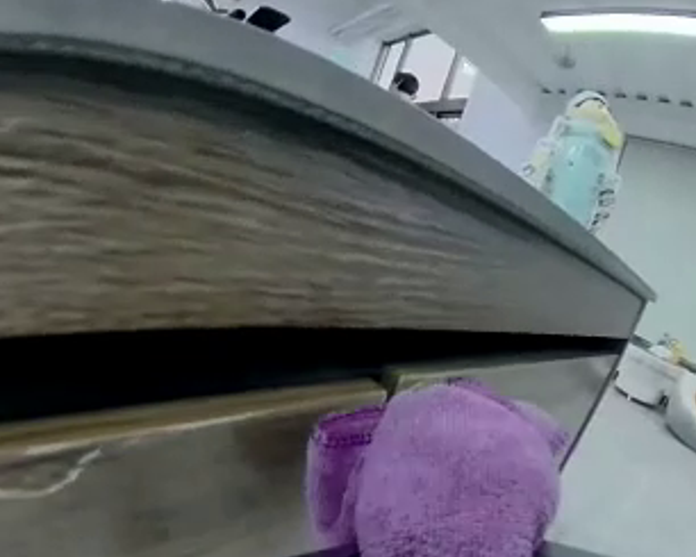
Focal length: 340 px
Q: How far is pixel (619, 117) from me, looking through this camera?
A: approximately 304.2 centimetres
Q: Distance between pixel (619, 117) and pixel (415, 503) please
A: approximately 453.8 centimetres
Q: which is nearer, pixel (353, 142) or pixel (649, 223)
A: pixel (353, 142)
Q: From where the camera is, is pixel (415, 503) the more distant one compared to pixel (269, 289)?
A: no
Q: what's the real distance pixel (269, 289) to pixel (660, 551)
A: approximately 149.2 centimetres
